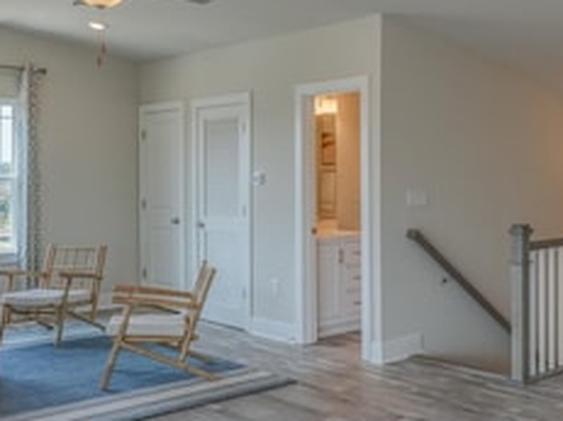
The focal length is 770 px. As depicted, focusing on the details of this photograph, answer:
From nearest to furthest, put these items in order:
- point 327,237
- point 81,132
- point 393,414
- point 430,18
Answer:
point 393,414
point 430,18
point 327,237
point 81,132

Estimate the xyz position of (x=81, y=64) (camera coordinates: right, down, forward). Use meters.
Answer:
(-1.99, -1.53, 8.51)

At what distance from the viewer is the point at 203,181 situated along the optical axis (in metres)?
7.86

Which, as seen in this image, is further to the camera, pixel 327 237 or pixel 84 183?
pixel 84 183

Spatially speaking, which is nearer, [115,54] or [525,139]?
[525,139]

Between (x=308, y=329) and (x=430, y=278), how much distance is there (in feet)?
3.83

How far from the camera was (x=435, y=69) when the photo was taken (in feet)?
19.9

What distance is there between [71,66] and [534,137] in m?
4.77

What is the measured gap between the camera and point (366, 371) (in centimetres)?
572

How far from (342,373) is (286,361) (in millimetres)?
612

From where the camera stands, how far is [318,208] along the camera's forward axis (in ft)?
24.2

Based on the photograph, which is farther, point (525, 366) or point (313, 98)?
point (313, 98)

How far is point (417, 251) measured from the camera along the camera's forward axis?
605cm

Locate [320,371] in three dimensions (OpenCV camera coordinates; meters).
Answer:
(0.32, 1.16, 5.80)

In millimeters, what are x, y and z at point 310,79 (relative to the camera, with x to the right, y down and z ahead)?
(264, -1103, 6483)

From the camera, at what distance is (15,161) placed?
828cm

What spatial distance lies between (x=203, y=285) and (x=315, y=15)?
227 centimetres

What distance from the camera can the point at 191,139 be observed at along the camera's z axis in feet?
26.4

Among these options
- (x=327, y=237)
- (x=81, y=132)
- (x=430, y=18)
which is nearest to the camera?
(x=430, y=18)

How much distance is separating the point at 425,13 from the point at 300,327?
2811 mm

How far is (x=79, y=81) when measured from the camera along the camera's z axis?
8.51 meters

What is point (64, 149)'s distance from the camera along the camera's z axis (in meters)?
8.45

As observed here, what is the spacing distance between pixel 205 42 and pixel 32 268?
2.83 m
